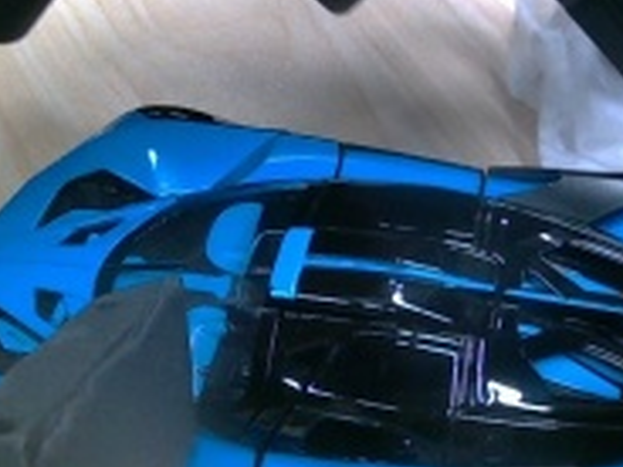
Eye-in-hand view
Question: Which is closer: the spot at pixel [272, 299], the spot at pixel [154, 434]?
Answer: The spot at pixel [154, 434].

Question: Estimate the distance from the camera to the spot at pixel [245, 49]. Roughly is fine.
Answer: 182 mm.

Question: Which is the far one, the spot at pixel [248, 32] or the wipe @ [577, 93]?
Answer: The spot at pixel [248, 32].

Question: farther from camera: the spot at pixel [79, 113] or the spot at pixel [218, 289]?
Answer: The spot at pixel [79, 113].

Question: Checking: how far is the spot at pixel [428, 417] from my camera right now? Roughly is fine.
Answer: 93 mm.

